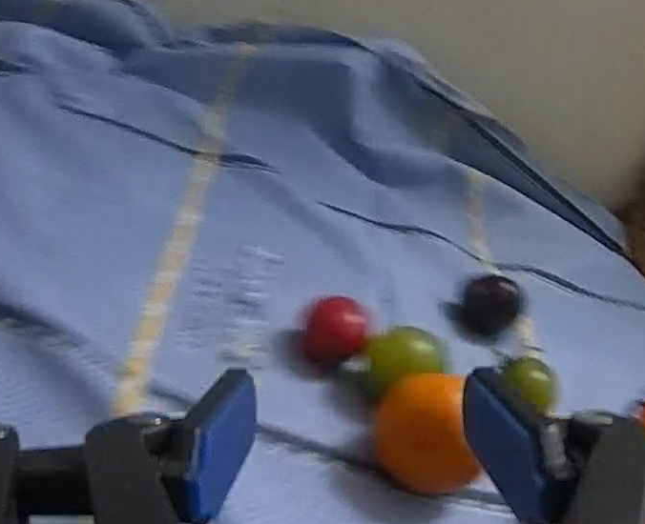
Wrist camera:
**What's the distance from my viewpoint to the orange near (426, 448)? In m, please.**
0.201

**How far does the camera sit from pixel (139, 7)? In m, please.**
0.390

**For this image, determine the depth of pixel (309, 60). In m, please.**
0.392

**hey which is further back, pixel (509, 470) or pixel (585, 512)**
pixel (509, 470)

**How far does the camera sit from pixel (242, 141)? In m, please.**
0.368

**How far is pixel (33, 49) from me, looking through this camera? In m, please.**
0.331

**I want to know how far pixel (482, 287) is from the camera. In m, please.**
0.301

